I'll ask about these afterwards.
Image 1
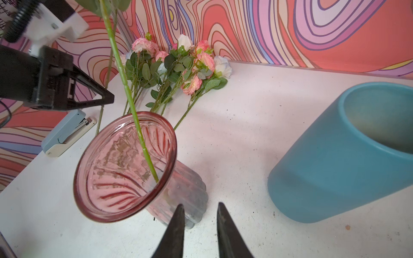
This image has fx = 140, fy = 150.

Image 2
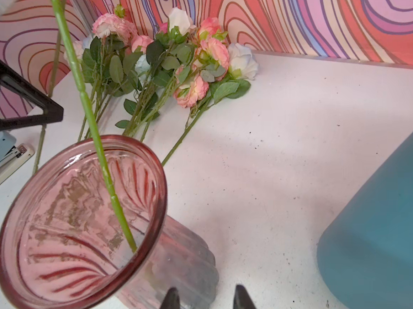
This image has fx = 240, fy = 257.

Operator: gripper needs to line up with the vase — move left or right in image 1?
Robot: left
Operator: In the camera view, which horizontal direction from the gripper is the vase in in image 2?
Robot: left
